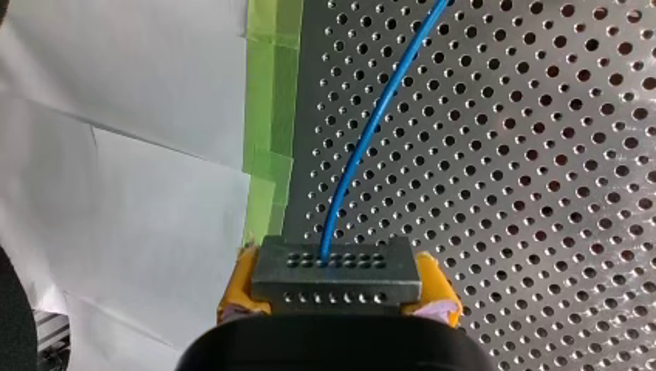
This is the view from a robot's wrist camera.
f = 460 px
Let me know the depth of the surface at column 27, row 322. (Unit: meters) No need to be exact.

0.62 m.

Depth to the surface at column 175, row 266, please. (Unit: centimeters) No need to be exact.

52 cm.

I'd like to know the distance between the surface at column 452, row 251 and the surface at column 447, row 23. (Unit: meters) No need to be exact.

0.18 m.

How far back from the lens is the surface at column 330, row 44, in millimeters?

380 mm.

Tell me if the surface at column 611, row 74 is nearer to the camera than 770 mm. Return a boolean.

True

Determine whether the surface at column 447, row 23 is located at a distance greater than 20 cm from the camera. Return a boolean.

True

